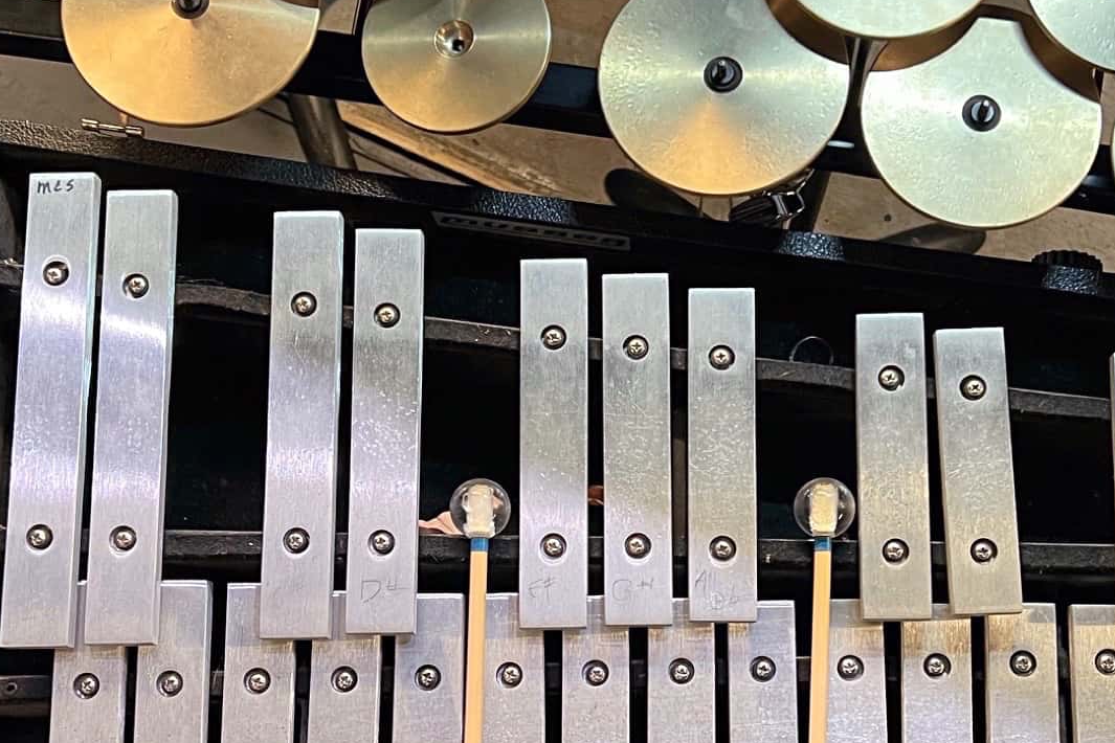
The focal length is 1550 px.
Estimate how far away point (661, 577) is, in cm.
67.7
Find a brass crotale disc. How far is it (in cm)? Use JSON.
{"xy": [183, 10], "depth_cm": 68.8}
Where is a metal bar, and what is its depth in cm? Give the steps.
Position in the image: (52, 411)
Endpoints: (35, 647), (69, 171)
Span in pixels = sqrt((69 - 35)**2 + (647 - 171)**2) = 477 px
Physical span ~ 20.8 cm
Distance from the camera = focal length * physical span / span in pixels = 1550 * 20.8 / 477 = 67.6 cm
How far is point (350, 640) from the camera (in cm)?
67.9
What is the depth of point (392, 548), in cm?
67.1
